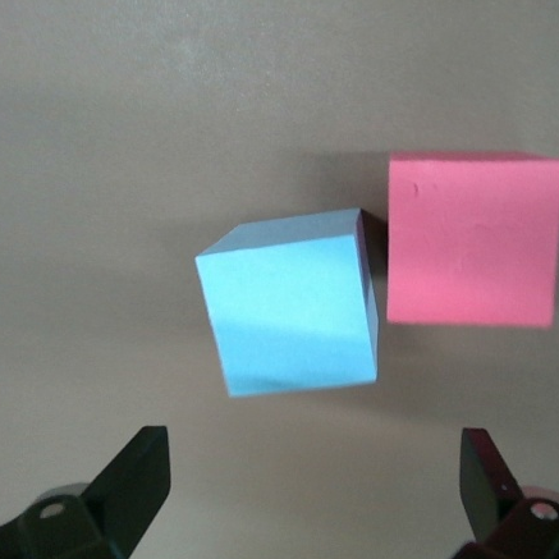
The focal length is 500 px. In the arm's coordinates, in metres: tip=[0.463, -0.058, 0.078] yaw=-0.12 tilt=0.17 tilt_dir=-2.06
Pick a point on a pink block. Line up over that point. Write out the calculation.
Pink block: at (473, 215)
Going straight down, the gripper lands at: (335, 348)
Error right in the picture ≈ 0.054 m
Error up in the picture ≈ 0.076 m
Picture right, in the arm's axes = (cos(yaw), sin(yaw)) = (cos(-0.12), sin(-0.12)) = (0.993, -0.120)
Picture up, in the arm's axes = (-sin(yaw), cos(yaw)) = (0.120, 0.993)
Move = error right · picture right + error up · picture up = 0.054 · (0.993, -0.120) + 0.076 · (0.120, 0.993) = (0.063, 0.069) m
Goal = tip + move = (0.463, -0.058) + (0.063, 0.069) = (0.526, 0.011) m
Distance to move = √(0.063² + 0.069²) = 0.093 m
Already lined up (within 0.02 m)? 0.093 ≥ 0.02, so no
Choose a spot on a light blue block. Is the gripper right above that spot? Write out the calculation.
Light blue block: at (285, 282)
Going straight down, the gripper lands at: (335, 348)
Error right in the picture ≈ -0.012 m
Error up in the picture ≈ 0.053 m
Picture right, in the arm's axes = (cos(yaw), sin(yaw)) = (cos(-0.12), sin(-0.12)) = (0.993, -0.120)
Picture up, in the arm's axes = (-sin(yaw), cos(yaw)) = (0.120, 0.993)
Move = error right · picture right + error up · picture up = -0.012 · (0.993, -0.120) + 0.053 · (0.120, 0.993) = (-0.006, 0.054) m
Goal = tip + move = (0.463, -0.058) + (-0.006, 0.054) = (0.457, -0.004) m
Distance to move = √((-0.006)² + 0.054²) = 0.054 m
Lined up (within 0.02 m)? 0.054 ≥ 0.02, so no
